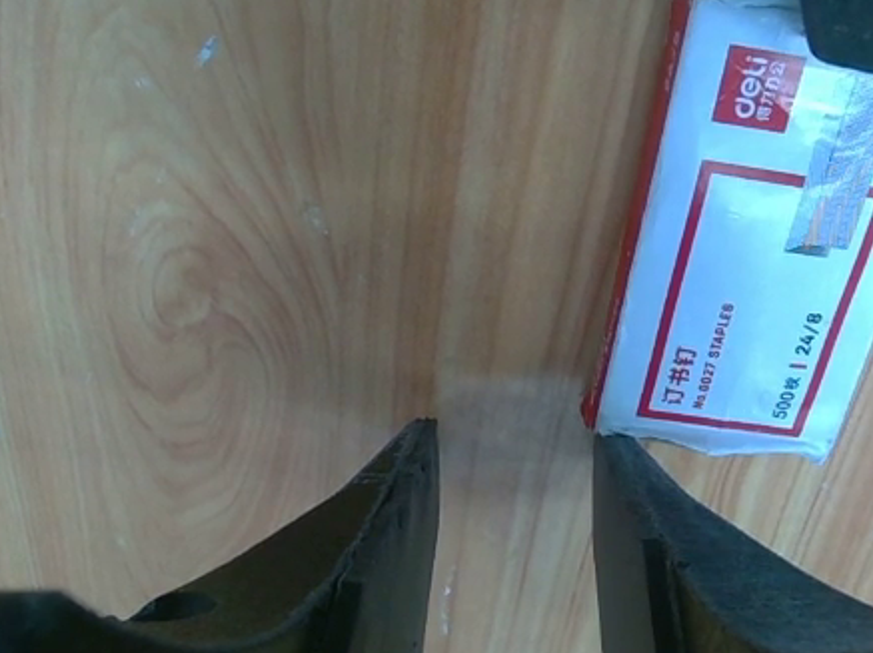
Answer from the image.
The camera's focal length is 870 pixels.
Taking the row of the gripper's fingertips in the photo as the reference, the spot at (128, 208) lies above it.
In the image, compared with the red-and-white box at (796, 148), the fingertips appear lower.
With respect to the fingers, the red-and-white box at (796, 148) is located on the right.
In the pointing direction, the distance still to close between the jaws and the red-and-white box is 11 mm.
